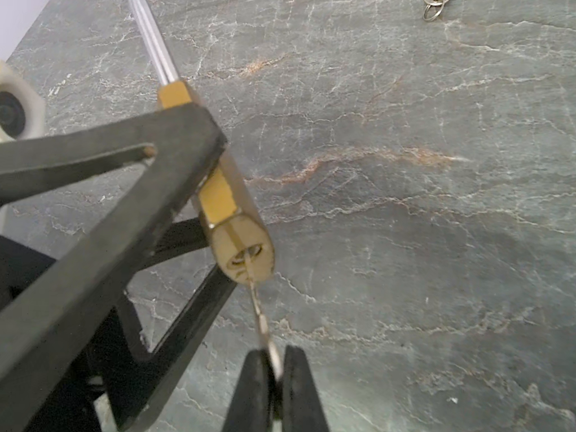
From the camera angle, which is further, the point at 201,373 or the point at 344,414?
the point at 201,373

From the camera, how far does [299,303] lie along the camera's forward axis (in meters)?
0.243

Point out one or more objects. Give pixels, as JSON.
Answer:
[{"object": "small silver key", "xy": [261, 317]}]

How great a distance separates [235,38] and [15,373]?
1.069 ft

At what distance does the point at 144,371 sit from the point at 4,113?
10.8 cm

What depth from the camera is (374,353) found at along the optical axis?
22.0 centimetres

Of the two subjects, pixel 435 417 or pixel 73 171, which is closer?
pixel 73 171

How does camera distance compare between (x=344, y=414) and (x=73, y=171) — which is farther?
(x=344, y=414)

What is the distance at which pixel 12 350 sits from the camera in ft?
0.234

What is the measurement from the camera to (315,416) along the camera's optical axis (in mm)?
72

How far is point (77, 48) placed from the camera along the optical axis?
1.434 feet

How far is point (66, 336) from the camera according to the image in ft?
0.258

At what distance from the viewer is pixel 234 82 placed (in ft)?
1.052

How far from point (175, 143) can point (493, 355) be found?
0.186 metres

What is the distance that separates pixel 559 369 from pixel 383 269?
87 mm

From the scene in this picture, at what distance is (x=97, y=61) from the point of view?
410mm

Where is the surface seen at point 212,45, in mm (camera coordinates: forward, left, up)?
(348, 73, 157)

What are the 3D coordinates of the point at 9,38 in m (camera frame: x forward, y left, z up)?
(0.531, 0.429, 0.255)
